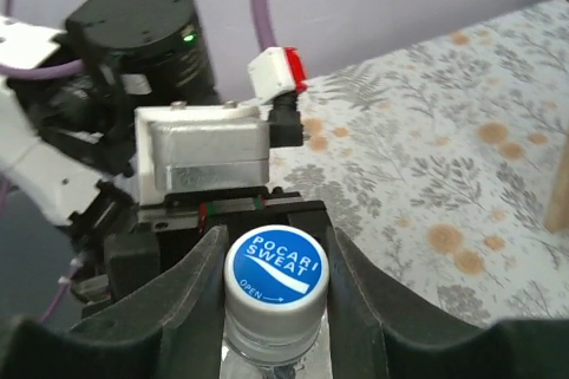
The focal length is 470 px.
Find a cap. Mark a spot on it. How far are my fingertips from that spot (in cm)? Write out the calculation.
Where the fingertips would meet: pixel (279, 237), depth ≈ 14.9 cm
Cap: pixel (276, 263), depth ≈ 13.0 cm
Ahead = object depth - fingertip depth = 13.0 - 14.9 = -1.9 cm
Right of the fingertips ≈ -0.1 cm
Down from the fingertips ≈ 0.5 cm
Total distance = √(ahead² + right² + down²) = √((-1.9)² + (-0.1)² + 0.5²) = 2.0 cm
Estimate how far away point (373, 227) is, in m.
0.579
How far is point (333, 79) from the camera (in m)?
0.789
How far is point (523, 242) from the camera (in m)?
0.515
